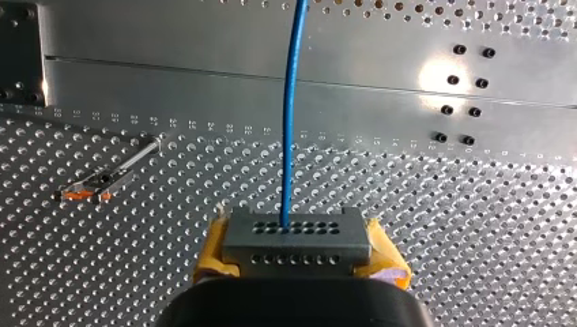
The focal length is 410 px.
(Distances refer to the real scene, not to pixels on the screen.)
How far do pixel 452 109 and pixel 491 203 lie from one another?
12.3 centimetres

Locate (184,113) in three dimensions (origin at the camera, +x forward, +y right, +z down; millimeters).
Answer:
(433, -112, -65)

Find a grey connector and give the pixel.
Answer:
(295, 232)

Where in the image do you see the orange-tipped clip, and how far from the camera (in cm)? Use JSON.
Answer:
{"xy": [102, 184], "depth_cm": 31.0}

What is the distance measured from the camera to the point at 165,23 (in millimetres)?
405

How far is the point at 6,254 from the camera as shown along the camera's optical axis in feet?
1.573

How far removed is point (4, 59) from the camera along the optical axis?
0.411 meters

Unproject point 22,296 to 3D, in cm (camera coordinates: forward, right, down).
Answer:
(49.7, -32.5, 14.7)

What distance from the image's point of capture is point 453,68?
1.379 feet

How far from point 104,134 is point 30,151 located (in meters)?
0.084

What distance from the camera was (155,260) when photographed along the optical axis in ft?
1.597

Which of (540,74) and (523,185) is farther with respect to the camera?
(523,185)

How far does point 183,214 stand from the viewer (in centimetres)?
46.7

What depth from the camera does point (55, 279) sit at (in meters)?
0.492

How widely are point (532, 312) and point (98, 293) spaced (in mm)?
534

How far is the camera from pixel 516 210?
469mm

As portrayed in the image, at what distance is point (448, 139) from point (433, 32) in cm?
11.3

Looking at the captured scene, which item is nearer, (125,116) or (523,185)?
(125,116)

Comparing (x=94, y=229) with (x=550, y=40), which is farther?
(x=94, y=229)

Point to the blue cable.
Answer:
[289, 102]
